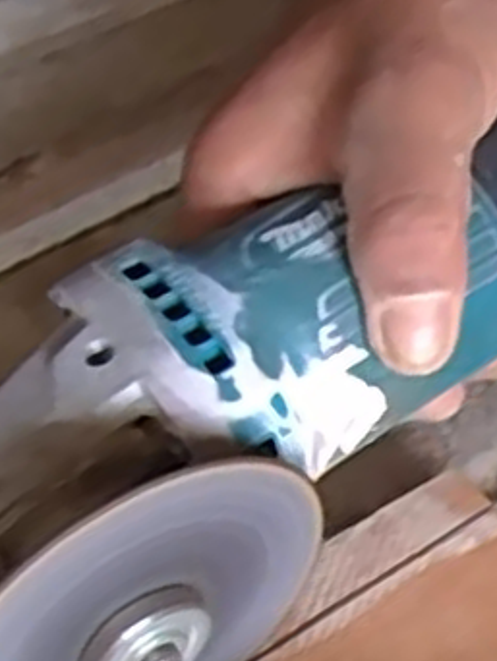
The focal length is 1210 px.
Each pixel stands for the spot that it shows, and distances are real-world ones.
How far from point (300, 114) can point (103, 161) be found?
198mm

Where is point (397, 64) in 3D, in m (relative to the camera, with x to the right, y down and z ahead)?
(0.032, -0.057, 0.271)

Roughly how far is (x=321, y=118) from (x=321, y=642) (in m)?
0.13

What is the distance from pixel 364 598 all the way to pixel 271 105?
0.410ft

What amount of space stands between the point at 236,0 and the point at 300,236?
27.6 cm

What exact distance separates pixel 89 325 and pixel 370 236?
6.4cm

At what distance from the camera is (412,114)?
0.26m

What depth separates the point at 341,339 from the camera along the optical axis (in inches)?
10.69

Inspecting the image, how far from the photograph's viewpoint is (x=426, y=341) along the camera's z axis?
268 mm

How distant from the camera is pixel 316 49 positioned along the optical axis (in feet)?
0.95

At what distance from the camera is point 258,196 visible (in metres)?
0.30

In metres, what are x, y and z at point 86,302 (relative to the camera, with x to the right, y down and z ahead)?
(-0.036, -0.006, 0.271)

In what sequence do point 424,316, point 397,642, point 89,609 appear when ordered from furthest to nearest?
point 397,642 → point 424,316 → point 89,609

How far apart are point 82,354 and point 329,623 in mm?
98

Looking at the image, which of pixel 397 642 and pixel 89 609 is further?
pixel 397 642

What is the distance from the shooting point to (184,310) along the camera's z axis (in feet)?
0.88

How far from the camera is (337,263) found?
0.902 feet

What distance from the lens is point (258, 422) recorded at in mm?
257

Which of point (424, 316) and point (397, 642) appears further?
point (397, 642)

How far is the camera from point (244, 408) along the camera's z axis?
25.5cm

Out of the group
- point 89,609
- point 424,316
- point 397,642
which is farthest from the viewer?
point 397,642

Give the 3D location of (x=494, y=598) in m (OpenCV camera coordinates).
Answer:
(0.064, 0.069, 0.307)
